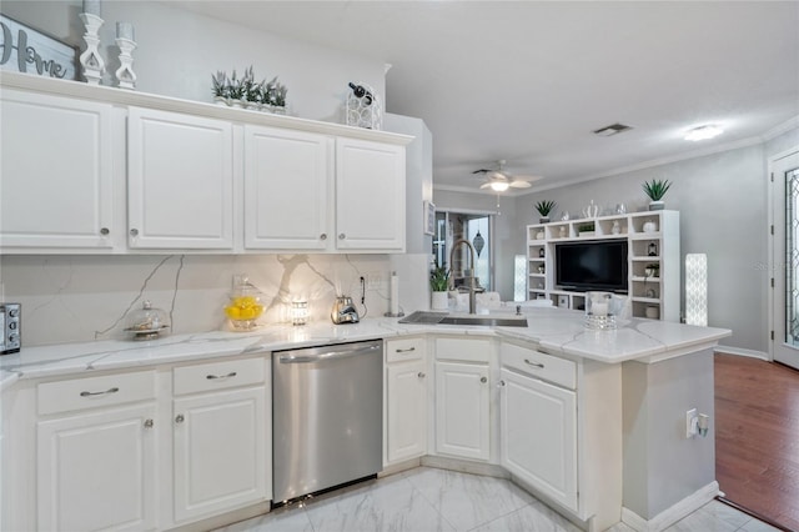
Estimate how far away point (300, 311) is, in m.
2.371
